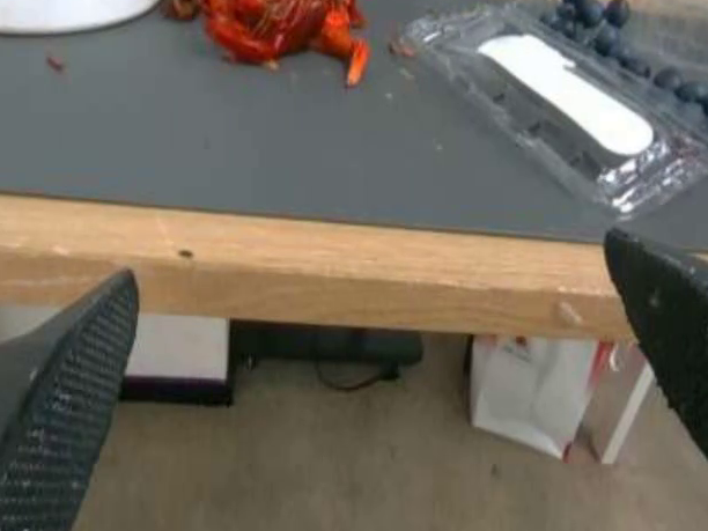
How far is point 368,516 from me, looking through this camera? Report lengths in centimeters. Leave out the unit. 105.9
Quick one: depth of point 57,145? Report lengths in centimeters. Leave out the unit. 27.0
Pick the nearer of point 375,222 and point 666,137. point 375,222
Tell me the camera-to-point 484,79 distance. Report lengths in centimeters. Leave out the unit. 36.9
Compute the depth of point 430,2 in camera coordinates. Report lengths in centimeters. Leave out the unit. 54.1
